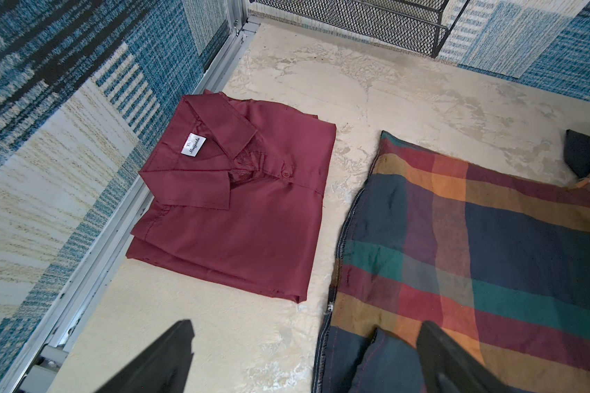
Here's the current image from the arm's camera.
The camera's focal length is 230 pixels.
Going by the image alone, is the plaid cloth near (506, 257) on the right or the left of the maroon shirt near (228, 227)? Right
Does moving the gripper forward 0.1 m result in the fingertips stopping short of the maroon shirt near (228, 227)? Yes
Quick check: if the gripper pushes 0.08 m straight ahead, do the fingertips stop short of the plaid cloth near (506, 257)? Yes
